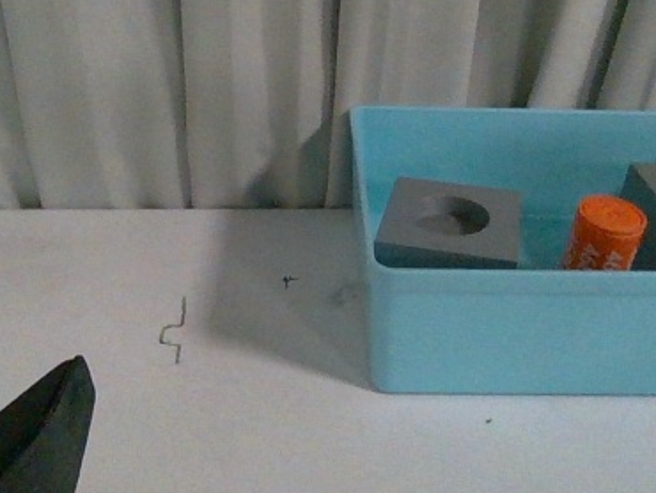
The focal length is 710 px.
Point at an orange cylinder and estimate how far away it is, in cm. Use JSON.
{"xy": [610, 224], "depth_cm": 44.6}
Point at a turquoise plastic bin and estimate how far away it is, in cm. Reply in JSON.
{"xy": [536, 327], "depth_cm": 41.6}
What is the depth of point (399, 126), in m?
0.578
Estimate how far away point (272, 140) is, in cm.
60.0
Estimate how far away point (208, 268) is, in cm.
56.5
